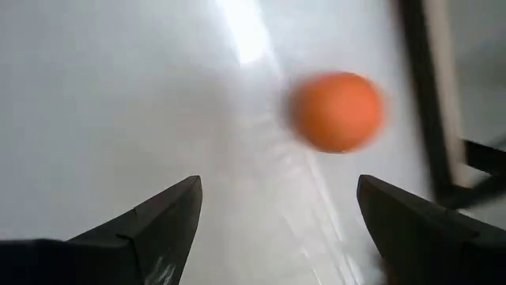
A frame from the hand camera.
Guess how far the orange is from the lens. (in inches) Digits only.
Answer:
8.3
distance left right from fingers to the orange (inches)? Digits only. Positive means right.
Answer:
+2.2
